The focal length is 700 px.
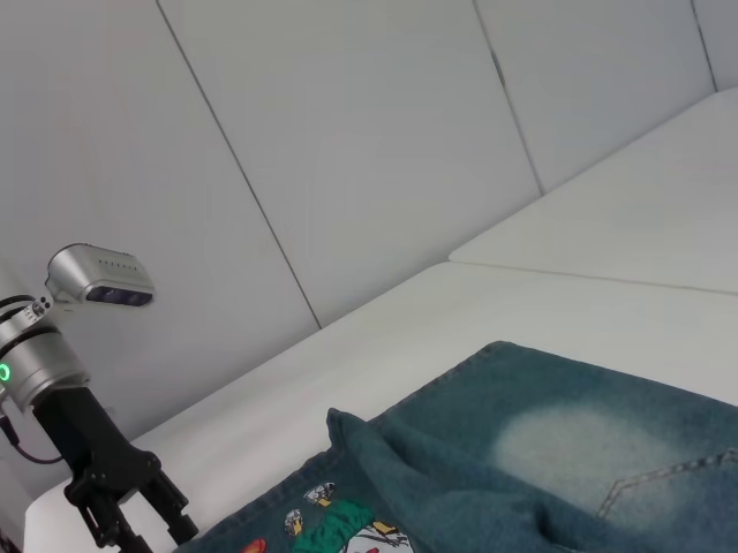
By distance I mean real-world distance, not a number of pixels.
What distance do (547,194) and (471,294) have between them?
0.309m

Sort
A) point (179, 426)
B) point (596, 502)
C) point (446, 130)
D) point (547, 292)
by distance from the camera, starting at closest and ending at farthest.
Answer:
point (596, 502) → point (547, 292) → point (179, 426) → point (446, 130)

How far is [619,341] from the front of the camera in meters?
0.570

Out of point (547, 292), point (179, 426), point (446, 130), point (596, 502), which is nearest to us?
point (596, 502)

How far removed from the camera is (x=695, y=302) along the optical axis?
57.5cm

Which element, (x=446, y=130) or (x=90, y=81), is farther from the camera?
(x=446, y=130)

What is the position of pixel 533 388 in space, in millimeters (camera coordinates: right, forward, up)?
(124, 553, -87)

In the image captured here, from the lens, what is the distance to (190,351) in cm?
86.9

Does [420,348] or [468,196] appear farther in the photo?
[468,196]

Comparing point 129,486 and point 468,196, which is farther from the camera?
point 468,196

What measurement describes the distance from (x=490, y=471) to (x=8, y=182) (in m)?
0.607

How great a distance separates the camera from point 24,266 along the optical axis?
78.0cm

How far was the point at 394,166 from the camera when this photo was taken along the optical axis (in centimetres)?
93.2

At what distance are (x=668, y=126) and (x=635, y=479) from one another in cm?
80.9

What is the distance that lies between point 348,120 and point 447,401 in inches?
17.41

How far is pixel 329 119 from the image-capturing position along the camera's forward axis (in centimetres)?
88.6

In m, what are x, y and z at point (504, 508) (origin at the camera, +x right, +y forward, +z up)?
(0.071, 0.389, -0.128)

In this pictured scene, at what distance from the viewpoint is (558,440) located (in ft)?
1.581

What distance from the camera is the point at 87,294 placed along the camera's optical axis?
0.549 m

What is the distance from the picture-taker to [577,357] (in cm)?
57.4

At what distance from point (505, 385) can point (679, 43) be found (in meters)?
0.764

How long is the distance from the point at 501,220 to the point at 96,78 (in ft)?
1.831

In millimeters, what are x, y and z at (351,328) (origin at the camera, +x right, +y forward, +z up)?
(-31, 866, -63)
